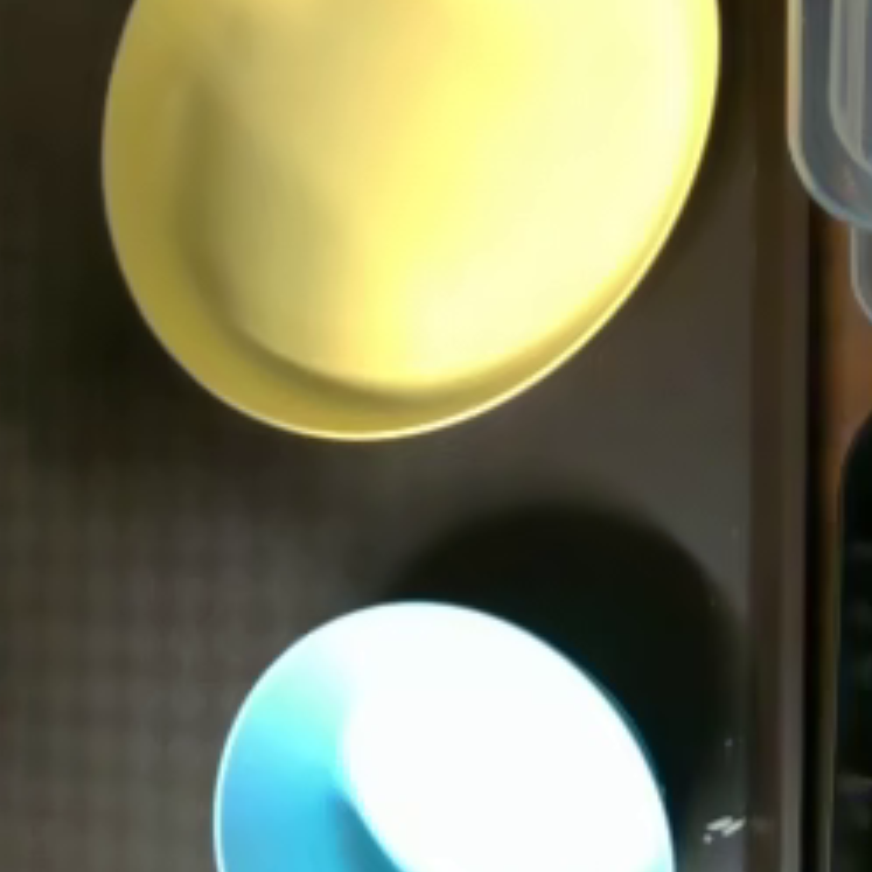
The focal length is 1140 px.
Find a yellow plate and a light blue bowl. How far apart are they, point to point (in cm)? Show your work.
Yellow plate: pixel (414, 85), depth ≈ 32.6 cm
Light blue bowl: pixel (446, 852), depth ≈ 32.1 cm
Difference in the image plane ≈ 21.9 cm
Depth difference = 32.6 - 32.1 = 0.5 cm
Total distance = sqrt(difference in the image plane^2 + depth difference^2) = sqrt(21.9^2 + 0.5^2) = 21.9 cm
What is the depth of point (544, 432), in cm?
30.9
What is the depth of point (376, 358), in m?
0.33
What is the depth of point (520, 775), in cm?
31.0
